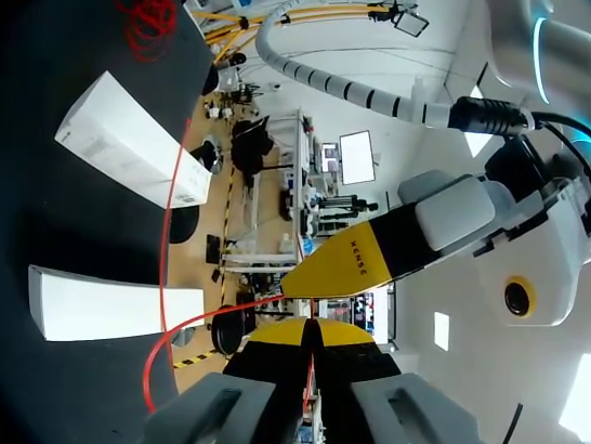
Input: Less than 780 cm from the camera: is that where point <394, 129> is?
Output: Yes
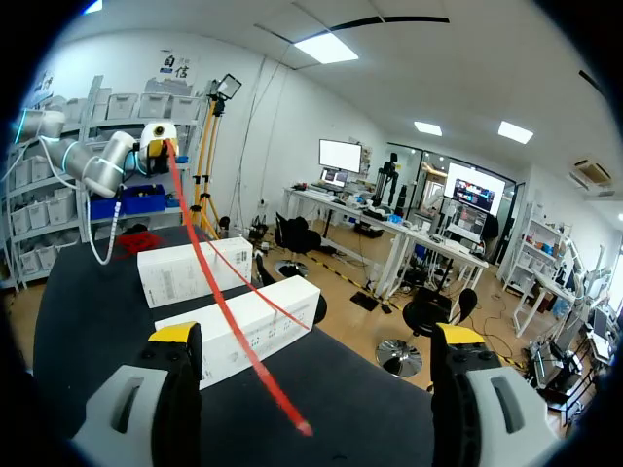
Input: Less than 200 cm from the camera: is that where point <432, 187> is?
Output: No
